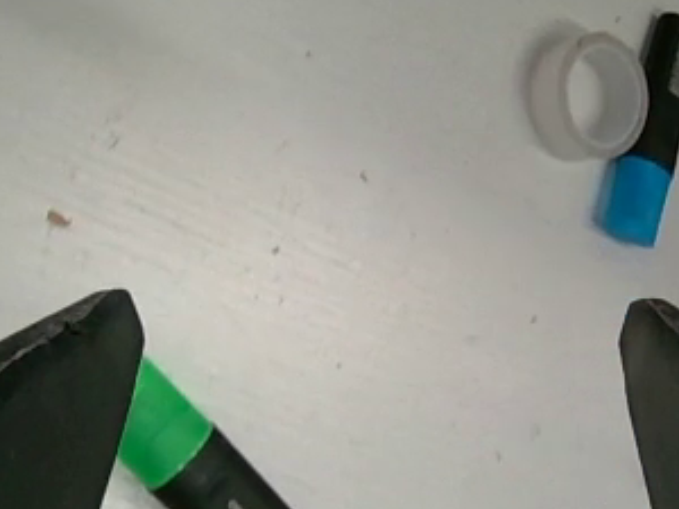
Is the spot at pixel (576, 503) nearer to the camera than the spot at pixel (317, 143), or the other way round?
the spot at pixel (317, 143)
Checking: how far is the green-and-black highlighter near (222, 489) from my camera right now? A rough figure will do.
0.28 metres
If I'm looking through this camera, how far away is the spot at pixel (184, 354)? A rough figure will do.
0.29 metres
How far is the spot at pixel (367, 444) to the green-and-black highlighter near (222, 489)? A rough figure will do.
0.06 metres
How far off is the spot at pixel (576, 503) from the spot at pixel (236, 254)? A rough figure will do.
0.18 metres
